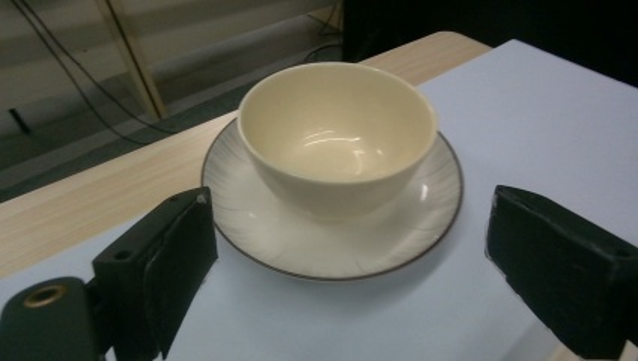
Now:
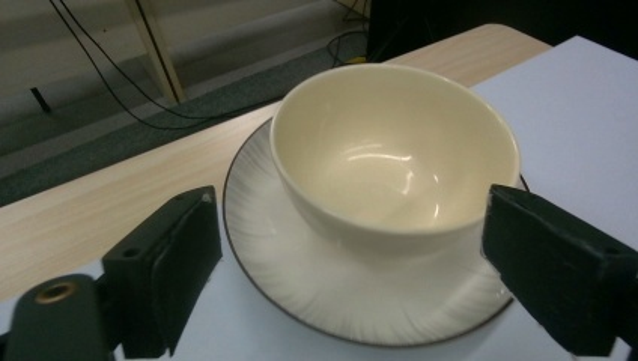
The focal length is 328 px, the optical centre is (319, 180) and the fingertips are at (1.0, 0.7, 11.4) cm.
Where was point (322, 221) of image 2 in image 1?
[289, 187]
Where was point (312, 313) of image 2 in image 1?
[280, 262]
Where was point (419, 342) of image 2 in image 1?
[363, 275]
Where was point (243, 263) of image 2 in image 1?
[221, 227]
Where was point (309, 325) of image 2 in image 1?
[277, 269]
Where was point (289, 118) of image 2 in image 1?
[254, 108]
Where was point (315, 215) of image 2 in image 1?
[283, 183]
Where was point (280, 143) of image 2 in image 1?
[247, 127]
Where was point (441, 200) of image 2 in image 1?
[386, 170]
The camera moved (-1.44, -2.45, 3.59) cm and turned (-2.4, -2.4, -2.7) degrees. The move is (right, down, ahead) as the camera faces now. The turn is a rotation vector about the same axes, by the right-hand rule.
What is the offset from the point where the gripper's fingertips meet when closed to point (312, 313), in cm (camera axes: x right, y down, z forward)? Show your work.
In image 1: (280, 262)
Lens distortion: small
Without the rotation = (280, 262) rotated by (2.4, 2.4, 2.7) degrees = (291, 246)
Parallax in y = 246 − 313 = -67 px
Pixels from centre = 246 − 180 = 66 px
Depth = (focal length × move down − pixels from centre × move ahead) ÷ parallax = (328 × (-2.45) − 66 × 3.59) ÷ (-67) = (-803.6 − 236.94) ÷ (-67) = -1040.54 ÷ (-67) = 15.5 cm
Right of the camera = (x − centre x) × depth ÷ focal length = (312 − 319) × 15.5 ÷ 328 = -0.3 cm
Down from the camera = (y − centre y) × depth ÷ focal length = (313 − 180) × 15.5 ÷ 328 = 6.3 cm
From the fingertips = (right, down, depth) − fingertips = (-0.3, 6.3, 15.5) − (1.0, 0.7, 11.4) = (-1.3, 5.6, 4.1) cm
Is that point where the fingertips would close? no
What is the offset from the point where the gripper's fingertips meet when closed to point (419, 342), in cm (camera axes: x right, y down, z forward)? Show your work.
In image 1: (363, 275)
Lens distortion: small
Without the rotation = (363, 275) rotated by (2.4, 2.4, 2.7) degrees = (372, 263)
Parallax in y = 263 − 342 = -79 px
Pixels from centre = 263 − 180 = 83 px
Depth = (focal length × move down − pixels from centre × move ahead) ÷ parallax = (328 × (-2.45) − 83 × 3.59) ÷ (-79) = (-803.6 − 297.97) ÷ (-79) = -1101.57 ÷ (-79) = 13.9 cm
Right of the camera = (x − centre x) × depth ÷ focal length = (419 − 319) × 13.9 ÷ 328 = 4.2 cm
Down from the camera = (y − centre y) × depth ÷ focal length = (342 − 180) × 13.9 ÷ 328 = 6.9 cm
From the fingertips = (right, down, depth) − fingertips = (4.2, 6.9, 13.9) − (1.0, 0.7, 11.4) = (3.2, 6.2, 2.5) cm
Is that point where the fingertips would close? no
